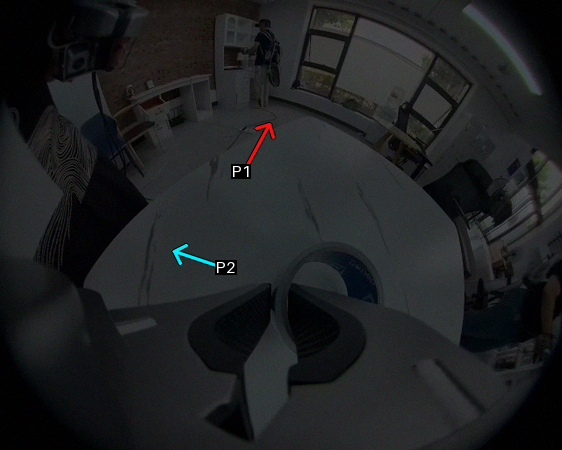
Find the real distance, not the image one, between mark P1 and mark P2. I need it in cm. 238.7 cm
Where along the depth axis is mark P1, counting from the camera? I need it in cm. 188.9 cm
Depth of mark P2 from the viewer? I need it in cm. 12.7 cm
